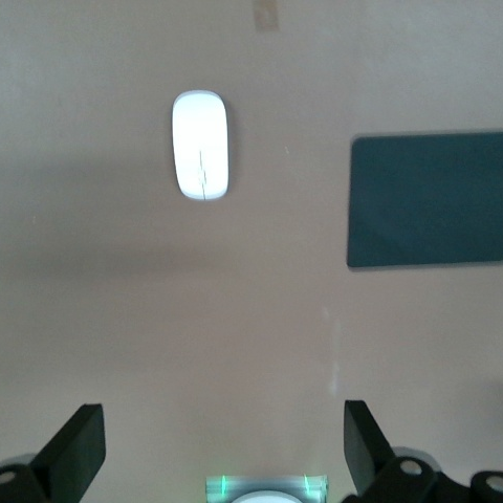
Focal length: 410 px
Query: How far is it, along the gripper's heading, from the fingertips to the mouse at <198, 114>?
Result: Depth-wise, along the approach, the mouse at <198, 114> lies in front of the fingers by 28.3 centimeters.
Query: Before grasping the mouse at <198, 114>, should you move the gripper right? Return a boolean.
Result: False
